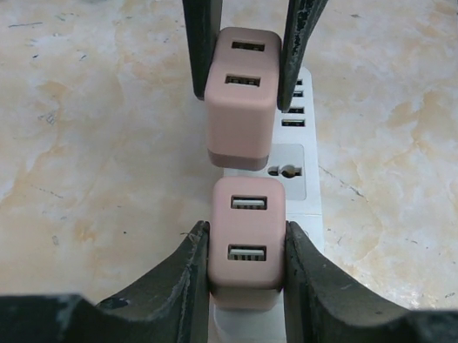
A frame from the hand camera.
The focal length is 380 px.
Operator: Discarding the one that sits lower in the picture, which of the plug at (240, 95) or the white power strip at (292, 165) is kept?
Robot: the plug
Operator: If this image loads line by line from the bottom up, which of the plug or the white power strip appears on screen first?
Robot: the white power strip
